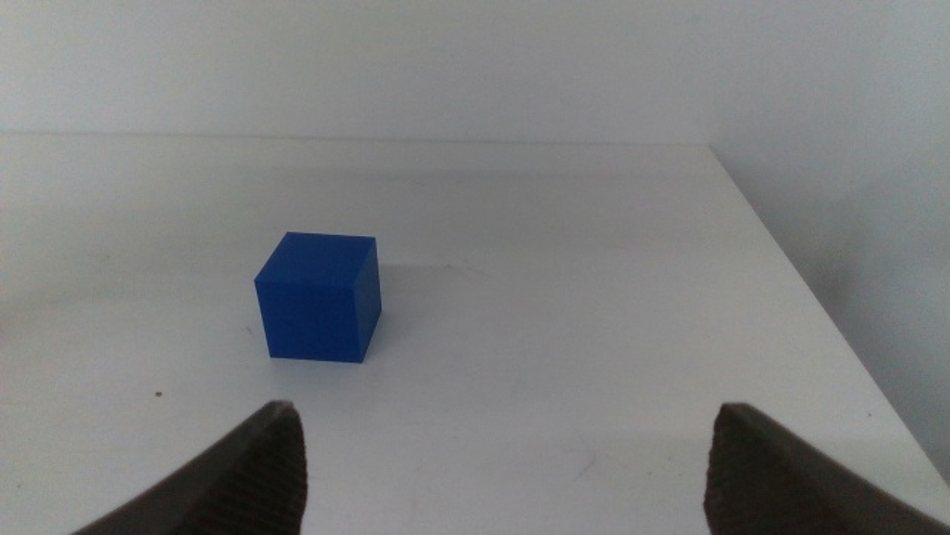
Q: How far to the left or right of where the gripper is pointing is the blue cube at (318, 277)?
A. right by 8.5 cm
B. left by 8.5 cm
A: B
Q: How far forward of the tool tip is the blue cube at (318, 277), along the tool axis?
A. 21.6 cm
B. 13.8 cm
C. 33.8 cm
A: A
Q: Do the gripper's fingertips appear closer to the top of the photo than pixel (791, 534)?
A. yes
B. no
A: A
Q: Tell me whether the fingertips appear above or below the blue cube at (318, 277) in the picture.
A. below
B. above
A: A
